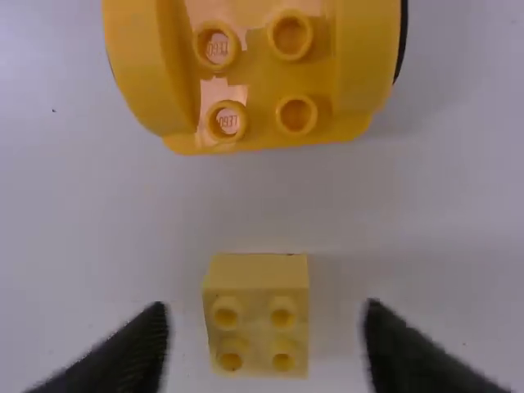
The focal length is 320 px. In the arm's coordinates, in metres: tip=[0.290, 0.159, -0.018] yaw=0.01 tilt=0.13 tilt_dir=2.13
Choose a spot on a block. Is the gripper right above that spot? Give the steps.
Block: pixel (255, 294)
Spot straight below the gripper: (265, 318)
Error right in the image ≈ -0.002 m
Error up in the image ≈ 0.010 m
Image right, in the arm's axes = (cos(yaw), sin(yaw)) = (cos(0.01), sin(0.01)) = (1.000, 0.010)
Image up, in the arm's axes = (-sin(yaw), cos(yaw)) = (-0.010, 1.000)
Move = error right · image right + error up · image up = -0.002 · (1.000, 0.010) + 0.010 · (-0.010, 1.000) = (-0.002, 0.010) m
New position = tip + move = (0.290, 0.159) + (-0.002, 0.010) = (0.288, 0.169) m
Length of the move = √((-0.002)² + 0.010²) = 0.010 m
Lined up (within 0.02 m)? 0.010 < 0.02, so yes
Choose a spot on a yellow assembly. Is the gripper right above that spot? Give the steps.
Yellow assembly: pixel (219, 75)
Spot straight below the gripper: (265, 318)
Error right in the image ≈ -0.008 m
Error up in the image ≈ 0.067 m
Image right, in the arm's axes = (cos(yaw), sin(yaw)) = (cos(0.01), sin(0.01)) = (1.000, 0.010)
Image up, in the arm's axes = (-sin(yaw), cos(yaw)) = (-0.010, 1.000)
Move = error right · image right + error up · image up = -0.008 · (1.000, 0.010) + 0.067 · (-0.010, 1.000) = (-0.009, 0.067) m
New position = tip + move = (0.290, 0.159) + (-0.009, 0.067) = (0.281, 0.226) m
Length of the move = √((-0.009)² + 0.067²) = 0.068 m
Lined up (within 0.02 m)? 0.068 ≥ 0.02, so no
